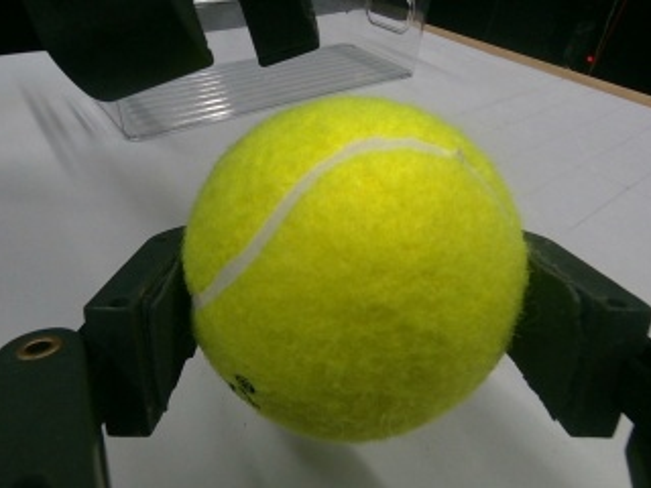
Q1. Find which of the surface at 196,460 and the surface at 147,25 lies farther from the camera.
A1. the surface at 196,460

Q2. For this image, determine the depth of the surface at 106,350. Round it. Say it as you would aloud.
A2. six centimetres

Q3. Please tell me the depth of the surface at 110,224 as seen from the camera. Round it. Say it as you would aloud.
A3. twenty centimetres

